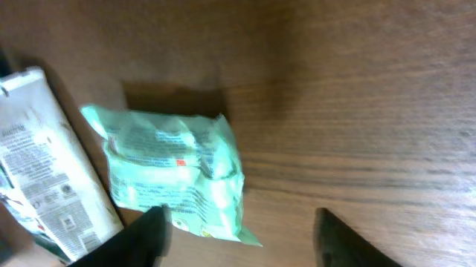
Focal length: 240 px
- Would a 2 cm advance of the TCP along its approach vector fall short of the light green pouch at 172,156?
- Yes
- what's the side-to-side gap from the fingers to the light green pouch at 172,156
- 3.3 cm left
